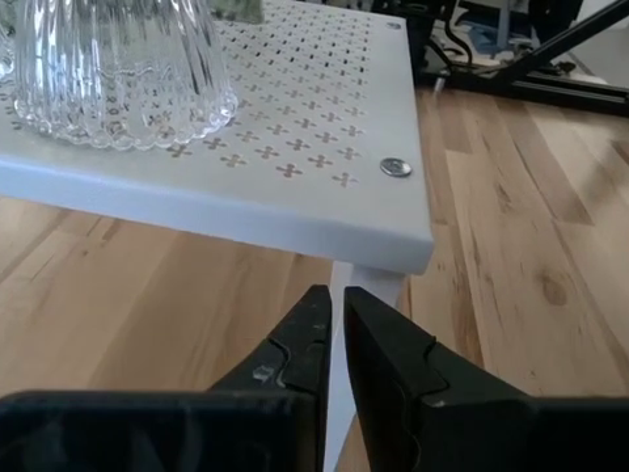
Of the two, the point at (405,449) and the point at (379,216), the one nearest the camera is the point at (405,449).
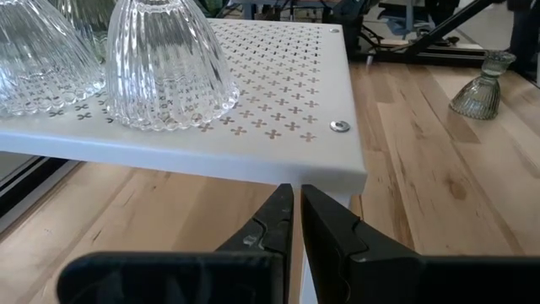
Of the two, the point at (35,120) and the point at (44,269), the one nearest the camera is the point at (35,120).
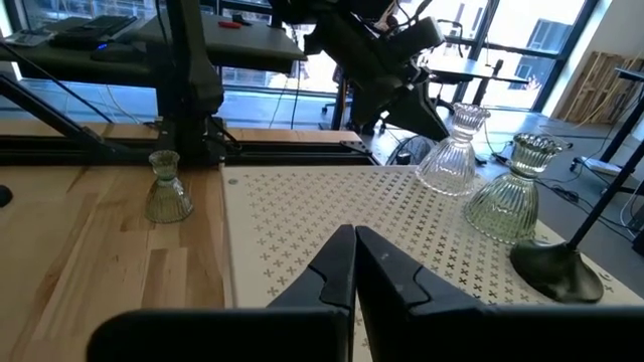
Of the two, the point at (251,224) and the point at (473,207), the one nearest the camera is the point at (251,224).
